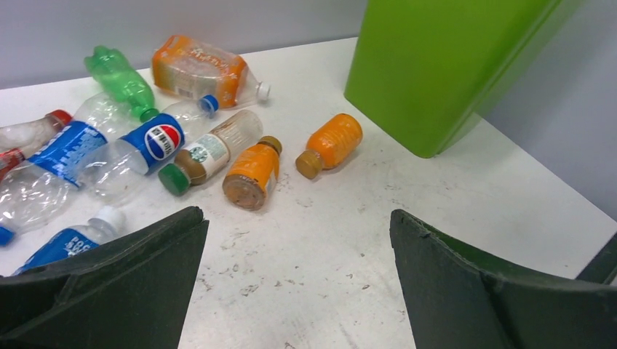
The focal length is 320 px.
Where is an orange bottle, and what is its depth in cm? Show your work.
Position in the image: (332, 142)
Endpoints: (302, 173), (355, 120)
Span in the image = √((355 - 302)² + (173 - 120)²) = 75 px
Real span ≈ 12.3 cm
Distance = focal length · real span / span in the image = 320 · 12.3 / 75 = 52.5 cm
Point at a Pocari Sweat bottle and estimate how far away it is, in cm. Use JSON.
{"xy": [39, 185], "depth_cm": 37.6}
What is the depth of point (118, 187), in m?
0.401
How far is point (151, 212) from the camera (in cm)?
41.2
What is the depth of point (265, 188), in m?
0.415
